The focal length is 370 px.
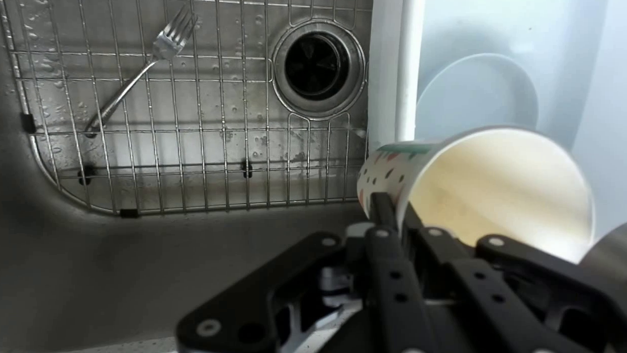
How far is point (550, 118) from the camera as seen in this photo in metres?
0.481

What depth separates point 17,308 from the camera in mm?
317

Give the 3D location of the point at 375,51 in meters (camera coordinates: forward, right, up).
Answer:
(0.415, 0.070, 0.140)

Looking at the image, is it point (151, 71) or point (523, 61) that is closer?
point (151, 71)

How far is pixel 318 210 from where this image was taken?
1.728 feet

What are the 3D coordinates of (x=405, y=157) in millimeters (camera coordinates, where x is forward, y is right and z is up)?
(180, 45, 9)

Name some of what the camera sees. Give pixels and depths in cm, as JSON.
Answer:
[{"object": "cup", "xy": [497, 191], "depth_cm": 20.6}]

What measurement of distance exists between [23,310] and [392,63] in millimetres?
382

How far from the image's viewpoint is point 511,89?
18.16 inches

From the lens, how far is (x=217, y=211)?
0.497m

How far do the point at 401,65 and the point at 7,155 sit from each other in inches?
16.15

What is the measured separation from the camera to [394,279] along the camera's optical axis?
0.094 m

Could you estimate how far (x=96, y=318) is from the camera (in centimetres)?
32.7

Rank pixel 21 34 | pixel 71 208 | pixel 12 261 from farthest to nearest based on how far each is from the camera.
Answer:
1. pixel 71 208
2. pixel 21 34
3. pixel 12 261

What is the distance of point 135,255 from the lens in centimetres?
42.2

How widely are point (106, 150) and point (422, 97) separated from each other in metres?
0.387

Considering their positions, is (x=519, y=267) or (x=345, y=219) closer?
(x=519, y=267)
